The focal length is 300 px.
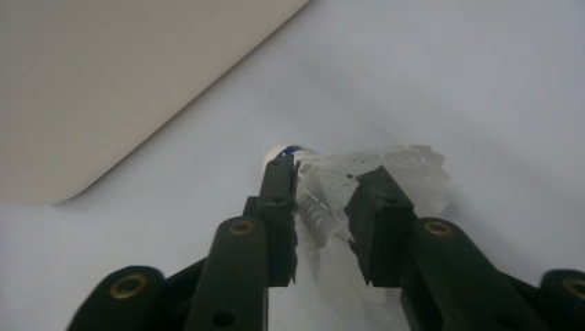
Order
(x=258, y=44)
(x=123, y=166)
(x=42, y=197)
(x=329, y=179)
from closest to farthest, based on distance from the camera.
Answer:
(x=329, y=179), (x=42, y=197), (x=123, y=166), (x=258, y=44)

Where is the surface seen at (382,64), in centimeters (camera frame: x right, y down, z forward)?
(5.6, -6.2, 18.3)

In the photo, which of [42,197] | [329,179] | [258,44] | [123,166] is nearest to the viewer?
[329,179]

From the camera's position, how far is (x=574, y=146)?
0.485 ft

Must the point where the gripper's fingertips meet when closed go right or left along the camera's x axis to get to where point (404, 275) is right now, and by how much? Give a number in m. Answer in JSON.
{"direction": "right", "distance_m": 0.019}

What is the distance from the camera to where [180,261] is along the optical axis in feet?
0.51

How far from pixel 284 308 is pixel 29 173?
0.447 ft

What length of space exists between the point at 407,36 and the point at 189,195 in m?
0.17

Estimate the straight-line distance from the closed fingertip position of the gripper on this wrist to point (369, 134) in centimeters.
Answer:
6.9

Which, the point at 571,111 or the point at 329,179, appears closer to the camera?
the point at 329,179

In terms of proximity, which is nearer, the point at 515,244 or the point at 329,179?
the point at 329,179

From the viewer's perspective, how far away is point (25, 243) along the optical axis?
6.77 inches

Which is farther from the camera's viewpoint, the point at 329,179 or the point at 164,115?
the point at 164,115

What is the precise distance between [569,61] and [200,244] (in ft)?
0.74

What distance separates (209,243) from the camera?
15.7 centimetres

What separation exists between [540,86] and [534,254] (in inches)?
3.62

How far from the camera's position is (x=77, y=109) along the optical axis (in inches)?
5.27

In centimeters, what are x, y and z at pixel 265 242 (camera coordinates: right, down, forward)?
(-0.6, 1.7, 6.7)

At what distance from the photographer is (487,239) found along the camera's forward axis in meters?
0.14

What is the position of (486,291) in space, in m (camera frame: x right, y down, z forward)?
(0.035, 0.022, 0.053)

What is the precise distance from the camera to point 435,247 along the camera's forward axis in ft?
0.21

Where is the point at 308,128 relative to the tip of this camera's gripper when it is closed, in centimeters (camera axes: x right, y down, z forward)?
(0.1, -2.7, 6.2)

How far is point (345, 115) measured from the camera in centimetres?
17.4

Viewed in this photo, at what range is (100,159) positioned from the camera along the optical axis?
0.534ft

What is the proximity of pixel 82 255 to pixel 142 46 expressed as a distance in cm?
11.8

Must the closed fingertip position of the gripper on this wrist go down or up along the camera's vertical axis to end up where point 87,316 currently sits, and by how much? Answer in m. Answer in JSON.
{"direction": "down", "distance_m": 0.020}

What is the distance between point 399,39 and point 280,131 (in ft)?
0.32
